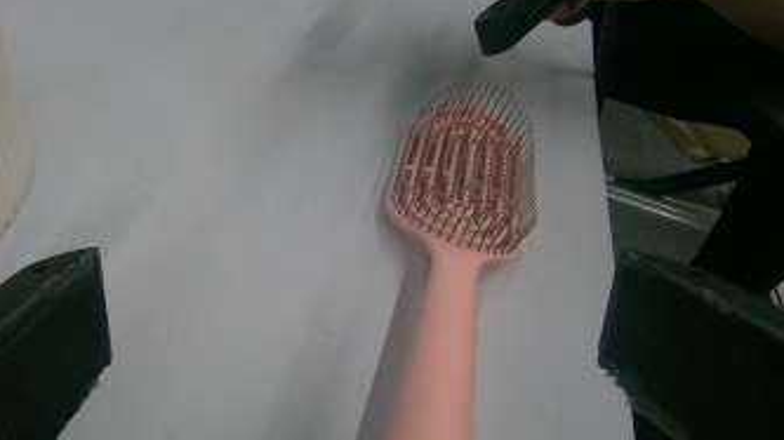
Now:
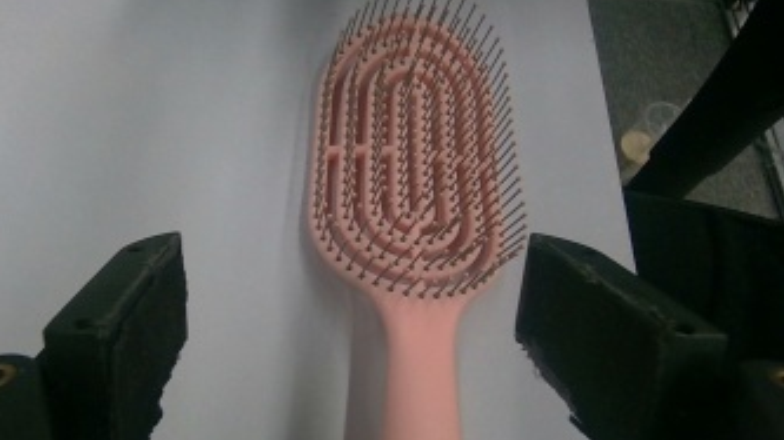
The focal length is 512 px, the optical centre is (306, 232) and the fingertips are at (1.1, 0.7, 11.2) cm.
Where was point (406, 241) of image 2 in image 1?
[451, 218]
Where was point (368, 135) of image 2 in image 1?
[434, 162]
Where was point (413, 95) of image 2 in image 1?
[468, 148]
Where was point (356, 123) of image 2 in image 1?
[427, 156]
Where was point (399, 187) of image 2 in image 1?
[451, 193]
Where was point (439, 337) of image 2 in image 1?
[466, 270]
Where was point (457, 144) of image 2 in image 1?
[495, 181]
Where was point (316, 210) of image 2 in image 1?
[392, 194]
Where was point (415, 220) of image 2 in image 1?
[460, 211]
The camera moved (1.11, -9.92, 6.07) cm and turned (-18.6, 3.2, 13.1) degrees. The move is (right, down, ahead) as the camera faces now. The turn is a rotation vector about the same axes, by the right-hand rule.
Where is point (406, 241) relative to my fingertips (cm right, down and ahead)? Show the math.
Match in image 1: (451, 218)
Lens distortion: small
Corrected for the turn = (451, 218) rotated by (18.6, -3.2, -13.1) degrees = (403, 14)
Parallax in y = 14 - 241 = -227 px
Pixels from centre = 14 - 232 = -218 px
Depth = (focal length · move down - pixels from centre · move ahead) / parallax = (512 · (-9.92) - (-218) · 6.07) / (-227) = (-5079.04 - (-1323.26)) / (-227) = -3755.78 / (-227) = 16.5 cm
Right of the camera = (x - centre x) · depth / focal length = (406 - 306) · 16.5 / 512 = 3.2 cm
Down from the camera = (y - centre y) · depth / focal length = (241 - 232) · 16.5 / 512 = 0.3 cm
From the fingertips = (right, down, depth) - fingertips = (3.2, 0.3, 16.5) - (1.1, 0.7, 11.2) = (2.1, -0.4, 5.3) cm
Would closing now pinch that exact spot? no
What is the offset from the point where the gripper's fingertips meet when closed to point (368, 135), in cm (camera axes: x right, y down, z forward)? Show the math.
Match in image 1: (434, 162)
Lens distortion: small
Corrected for the turn = (434, 162) rotated by (18.6, -3.2, -13.1) degrees = (375, -47)
Parallax in y = -47 - 135 = -182 px
Pixels from centre = -47 - 232 = -279 px
Depth = (focal length · move down - pixels from centre · move ahead) / parallax = (512 · (-9.92) - (-279) · 6.07) / (-182) = (-5079.04 - (-1693.53)) / (-182) = -3385.51 / (-182) = 18.6 cm
Right of the camera = (x - centre x) · depth / focal length = (368 - 306) · 18.6 / 512 = 2.3 cm
Down from the camera = (y - centre y) · depth / focal length = (135 - 232) · 18.6 / 512 = -3.5 cm
From the fingertips = (right, down, depth) - fingertips = (2.3, -3.5, 18.6) - (1.1, 0.7, 11.2) = (1.2, -4.2, 7.4) cm
Would closing now pinch that exact spot? no
